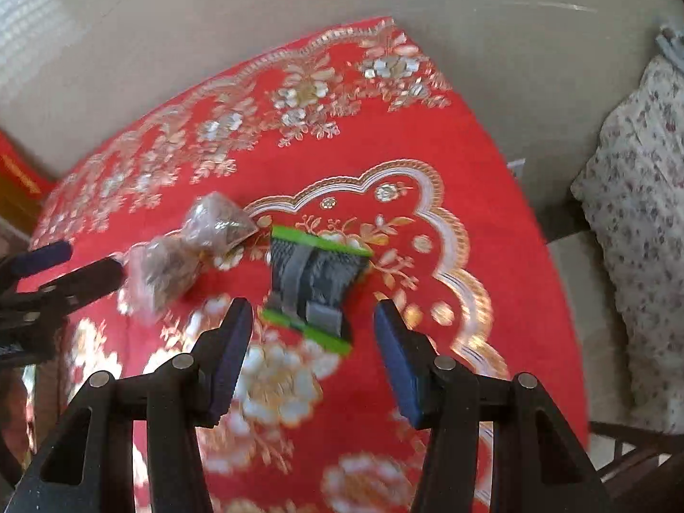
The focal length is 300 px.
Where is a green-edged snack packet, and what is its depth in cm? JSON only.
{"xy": [316, 288], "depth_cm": 15.5}
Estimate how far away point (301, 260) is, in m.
0.163
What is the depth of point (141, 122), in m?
0.438
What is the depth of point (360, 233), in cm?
19.4
